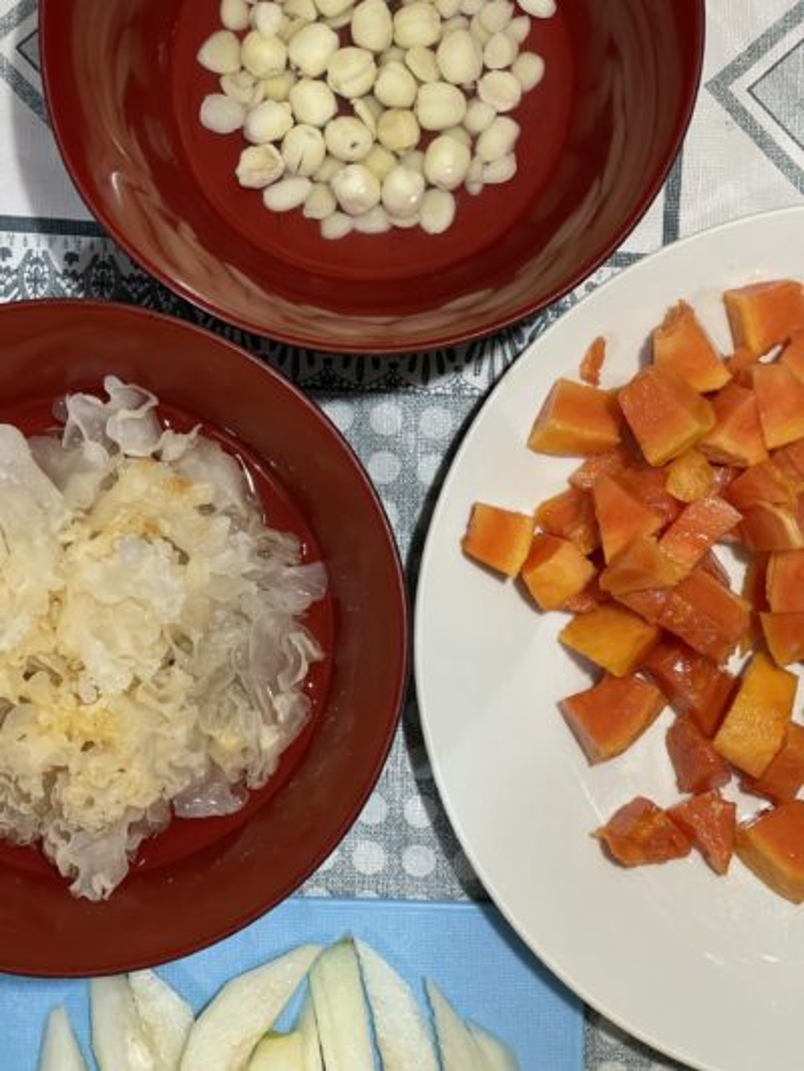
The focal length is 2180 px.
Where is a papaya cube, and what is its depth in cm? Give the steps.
Location: (756, 716)
Opposite edges: (742, 770), (772, 664)
Apparent size = √((772 − 742)² + (770 − 664)²) = 110 px
Actual size ≈ 3.2 cm
Depth = focal length × actual size / apparent size = 2180 × 3.2 / 110 = 63.4 cm
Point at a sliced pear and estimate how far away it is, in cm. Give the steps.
Location: (161, 1017)
Opposite edges: (145, 971), (177, 1069)
Apparent size = √((177 − 145)² + (1069 − 971)²) = 103 px
Actual size ≈ 3.2 cm
Depth = focal length × actual size / apparent size = 2180 × 3.2 / 103 = 67.7 cm
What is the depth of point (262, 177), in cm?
63.6
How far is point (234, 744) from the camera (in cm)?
61.6
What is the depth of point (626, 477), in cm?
64.1
